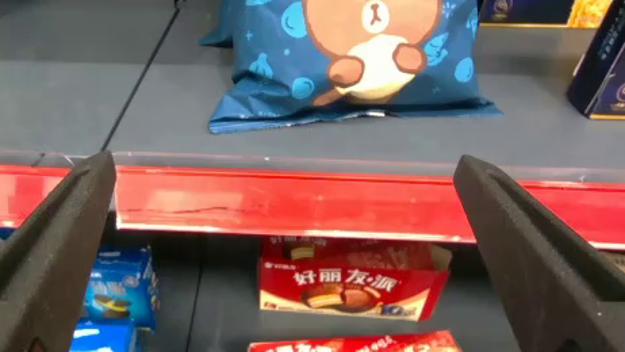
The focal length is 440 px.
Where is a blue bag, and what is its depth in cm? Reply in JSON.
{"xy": [349, 11], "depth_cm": 28.6}
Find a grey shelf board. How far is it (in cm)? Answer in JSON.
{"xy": [543, 141], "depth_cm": 31.0}
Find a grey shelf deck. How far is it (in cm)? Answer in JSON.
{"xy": [16, 85], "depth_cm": 35.4}
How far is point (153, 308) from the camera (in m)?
0.650
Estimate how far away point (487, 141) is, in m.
0.309
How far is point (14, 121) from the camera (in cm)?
31.3
